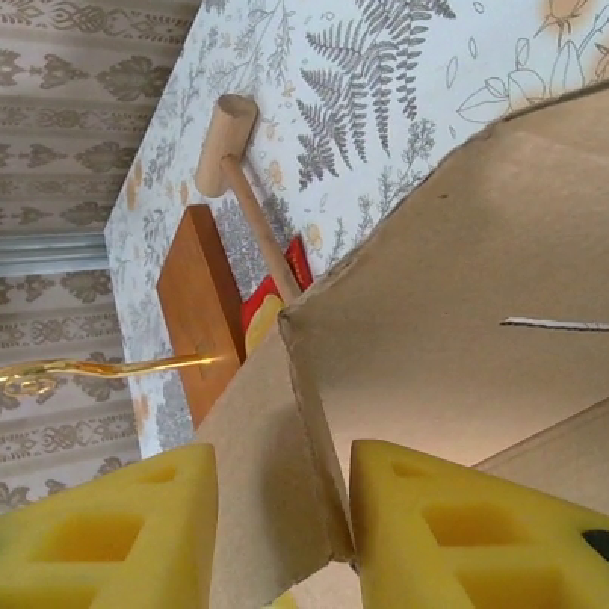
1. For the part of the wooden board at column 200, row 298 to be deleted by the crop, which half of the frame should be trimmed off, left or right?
left
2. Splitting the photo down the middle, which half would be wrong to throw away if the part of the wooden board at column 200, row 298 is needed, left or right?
left
